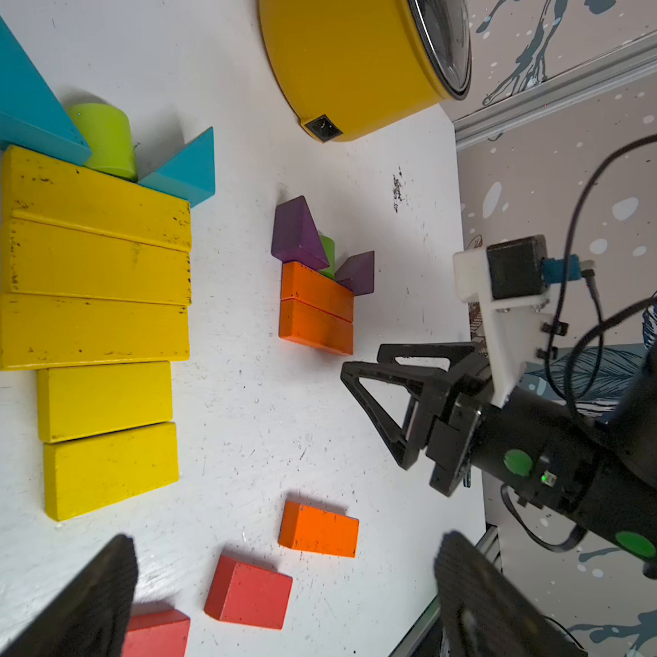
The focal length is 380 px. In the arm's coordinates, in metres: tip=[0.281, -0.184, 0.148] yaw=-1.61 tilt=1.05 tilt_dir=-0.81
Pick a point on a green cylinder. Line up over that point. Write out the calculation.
Green cylinder: pixel (105, 142)
Where the gripper would land: (79, 491)
Gap right in the picture: about -0.007 m (measured parallel to the ground, though from here the point appears right of the landing spot)
Gap up in the picture: about 0.157 m
Picture right, in the arm's axes = (cos(yaw), sin(yaw)) = (cos(-1.61), sin(-1.61)) = (-0.039, -0.999)
Picture up, in the arm's axes = (-sin(yaw), cos(yaw)) = (0.999, -0.039)
Move = gap right * picture right + gap up * picture up = -0.007 * (-0.039, -0.999) + 0.157 * (0.999, -0.039) = (0.157, 0.001) m
New position = tip + move = (0.281, -0.184) + (0.157, 0.001) = (0.438, -0.183) m
Distance to move = sqrt(0.157^2 + 0.001^2) = 0.157 m
Already lined up (within 0.02 m)? 0.157 >= 0.02, so no
